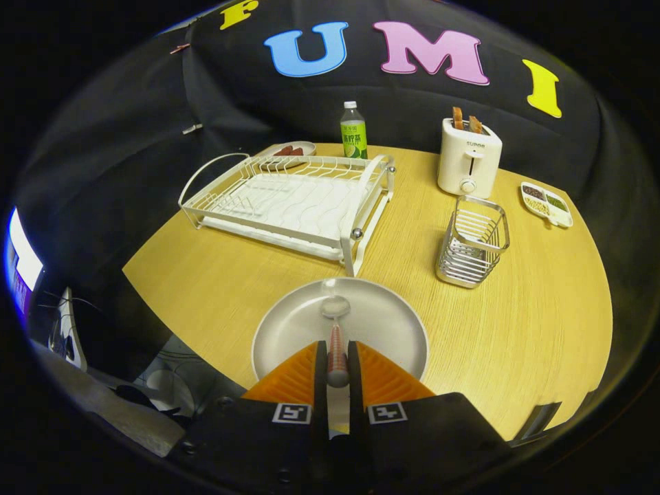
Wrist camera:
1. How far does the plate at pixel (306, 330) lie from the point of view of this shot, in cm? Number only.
26.0
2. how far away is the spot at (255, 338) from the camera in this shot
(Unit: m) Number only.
0.232
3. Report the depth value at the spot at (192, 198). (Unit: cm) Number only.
44.9
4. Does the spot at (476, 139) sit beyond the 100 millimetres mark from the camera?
Yes.
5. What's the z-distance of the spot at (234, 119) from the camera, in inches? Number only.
32.5
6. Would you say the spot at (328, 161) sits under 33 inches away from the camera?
Yes.
